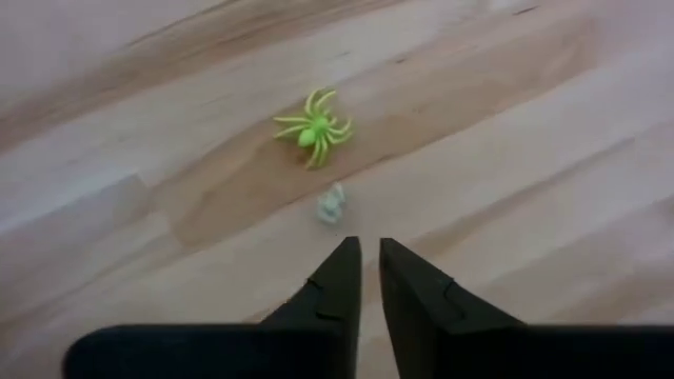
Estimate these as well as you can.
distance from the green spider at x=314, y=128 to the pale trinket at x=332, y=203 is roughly 4cm
